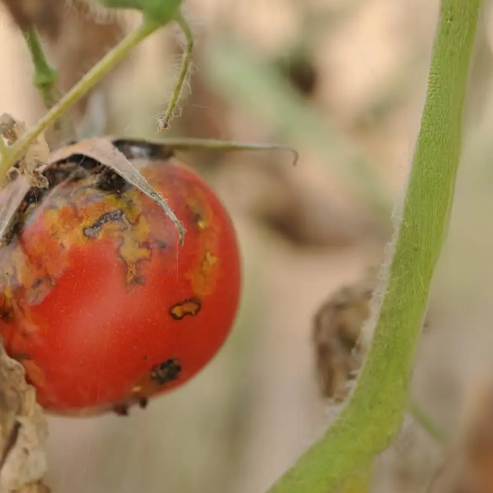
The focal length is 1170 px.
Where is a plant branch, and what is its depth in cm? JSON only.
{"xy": [24, 146], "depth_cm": 17.9}
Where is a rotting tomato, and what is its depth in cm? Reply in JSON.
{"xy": [110, 284], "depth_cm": 19.5}
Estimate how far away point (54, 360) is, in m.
0.198
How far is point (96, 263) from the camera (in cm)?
19.5
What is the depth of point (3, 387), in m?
0.199
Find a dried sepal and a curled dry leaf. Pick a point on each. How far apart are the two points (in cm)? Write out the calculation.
Dried sepal: pixel (121, 168), depth ≈ 19.2 cm
Curled dry leaf: pixel (344, 335), depth ≈ 24.3 cm
Gap in the image plane ≈ 5.7 cm
Depth gap = 24.3 - 19.2 = 5.1 cm
Straight-line distance = √(gap in the image plane² + depth gap²) = √(5.7² + 5.1²) = 7.6 cm
